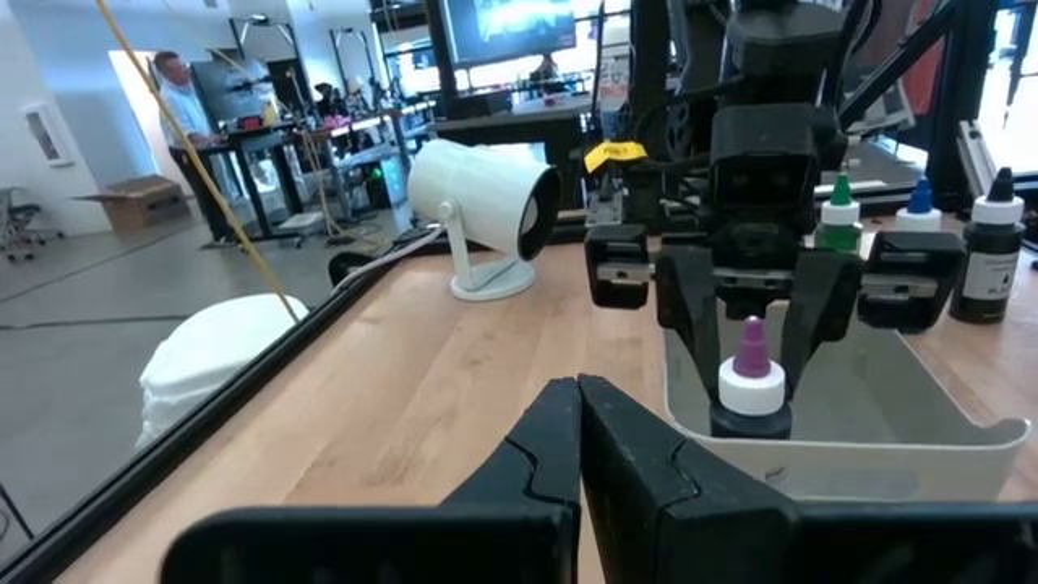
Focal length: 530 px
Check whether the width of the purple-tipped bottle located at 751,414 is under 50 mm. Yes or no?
yes
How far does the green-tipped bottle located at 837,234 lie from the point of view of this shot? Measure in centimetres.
45.2 cm, roughly.
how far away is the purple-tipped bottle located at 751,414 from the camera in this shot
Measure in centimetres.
Close to 23.4 cm.
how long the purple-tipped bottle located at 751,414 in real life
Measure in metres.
That's around 0.052 m.
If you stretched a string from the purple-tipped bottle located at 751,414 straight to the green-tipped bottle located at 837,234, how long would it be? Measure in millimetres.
About 297 mm, straight-line.
